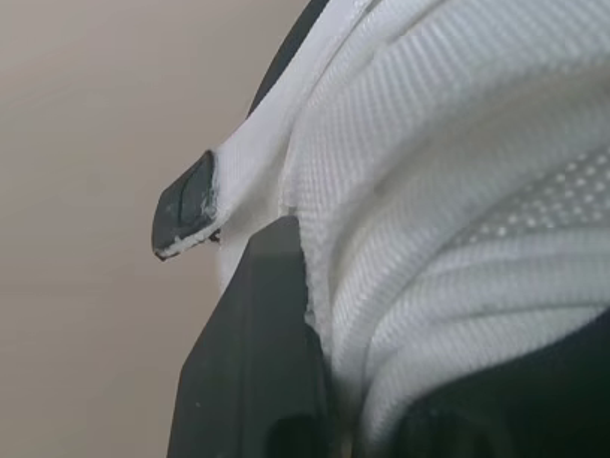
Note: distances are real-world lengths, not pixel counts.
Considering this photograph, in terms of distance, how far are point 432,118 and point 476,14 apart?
0.038ft

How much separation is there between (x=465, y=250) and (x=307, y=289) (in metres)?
0.018

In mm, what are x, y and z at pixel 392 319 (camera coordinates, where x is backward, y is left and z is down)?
(-61, -9, 9)

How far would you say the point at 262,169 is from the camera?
0.306 ft

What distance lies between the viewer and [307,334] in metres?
0.062

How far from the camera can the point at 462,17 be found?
0.199 feet

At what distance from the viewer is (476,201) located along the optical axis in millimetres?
60

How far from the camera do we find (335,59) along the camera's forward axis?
0.075 metres

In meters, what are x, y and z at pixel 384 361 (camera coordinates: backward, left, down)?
(-0.062, -0.008, 0.014)

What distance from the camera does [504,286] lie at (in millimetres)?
56

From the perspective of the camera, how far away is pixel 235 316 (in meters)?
0.067

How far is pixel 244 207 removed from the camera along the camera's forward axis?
0.097m

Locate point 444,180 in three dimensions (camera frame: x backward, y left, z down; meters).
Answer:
(-0.061, -0.014, -0.005)

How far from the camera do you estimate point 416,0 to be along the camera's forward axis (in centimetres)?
6.7
